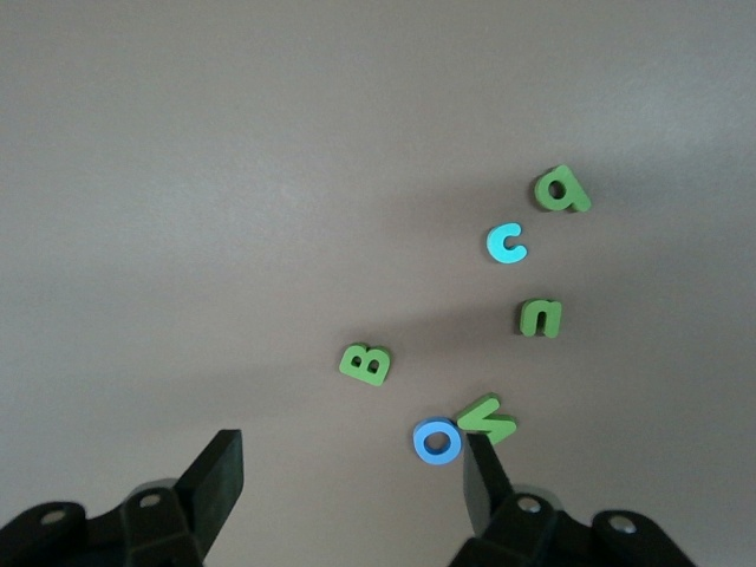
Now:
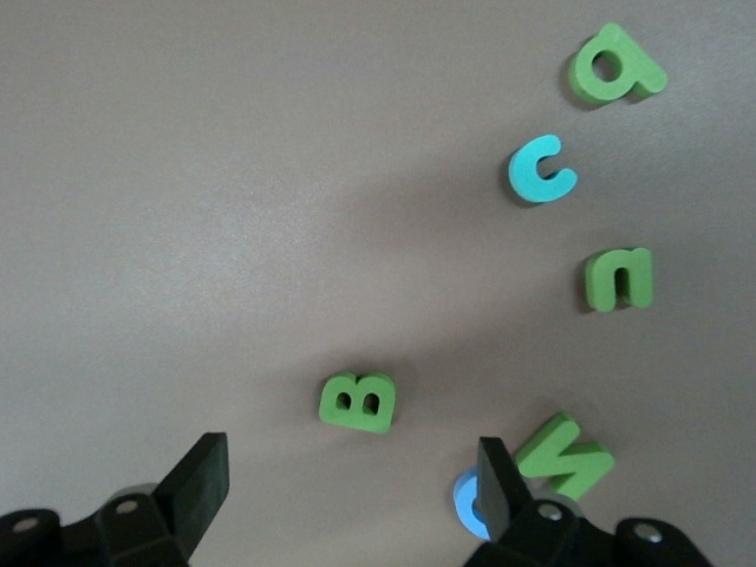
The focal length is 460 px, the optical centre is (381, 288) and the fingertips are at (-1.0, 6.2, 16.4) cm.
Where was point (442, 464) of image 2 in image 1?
[410, 413]
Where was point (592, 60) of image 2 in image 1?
[549, 184]
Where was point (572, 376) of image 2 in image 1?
[502, 371]
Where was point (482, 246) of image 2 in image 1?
[462, 281]
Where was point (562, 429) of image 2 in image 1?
[489, 403]
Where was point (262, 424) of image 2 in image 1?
[298, 367]
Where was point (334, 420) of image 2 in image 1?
[348, 372]
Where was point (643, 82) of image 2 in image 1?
[576, 203]
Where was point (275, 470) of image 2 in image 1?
[302, 398]
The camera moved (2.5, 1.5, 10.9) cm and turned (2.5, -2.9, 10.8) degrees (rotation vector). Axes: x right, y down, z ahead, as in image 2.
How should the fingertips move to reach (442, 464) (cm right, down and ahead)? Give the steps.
In image 1: (410, 413)
Lens distortion: small
With the camera's turn undone = (410, 413) rotated by (-2.5, 2.9, -10.8) degrees = (459, 425)
Parallax in y = 425 - 464 = -39 px
Pixels from centre = 425 - 288 = 137 px
Depth = (focal length * move down - pixels from centre * move ahead) / parallax = (460 * 1.5 - 137 * 10.9) / (-39) = (690 - 1493.3) / (-39) = -803.3 / (-39) = 20.6 cm
Right of the camera = (x - centre x) * depth / focal length = (442 - 381) * 20.6 / 460 = 2.7 cm
Down from the camera = (y - centre y) * depth / focal length = (464 - 288) * 20.6 / 460 = 7.9 cm
From the fingertips = (right, down, depth) - fingertips = (2.7, 7.9, 20.6) - (-1.0, 6.2, 16.4) = (3.7, 1.7, 4.2) cm
Between the fingers? no
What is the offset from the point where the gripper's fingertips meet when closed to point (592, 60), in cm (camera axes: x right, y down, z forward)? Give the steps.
In image 1: (549, 184)
Lens distortion: small
With the camera's turn undone = (549, 184) rotated by (-2.5, 2.9, -10.8) degrees = (553, 171)
Parallax in y = 171 - 60 = 111 px
Pixels from centre = 171 - 288 = -117 px
Depth = (focal length * move down - pixels from centre * move ahead) / parallax = (460 * 1.5 - (-117) * 10.9) / 111 = (690 - (-1275.3)) / 111 = 1965.3 / 111 = 17.7 cm
Right of the camera ≈ 8.2 cm
Down from the camera ≈ -8.9 cm
From the fingertips = (right, down, depth) - fingertips = (8.2, -8.9, 17.7) - (-1.0, 6.2, 16.4) = (9.2, -15.1, 1.3) cm
Between the fingers? no
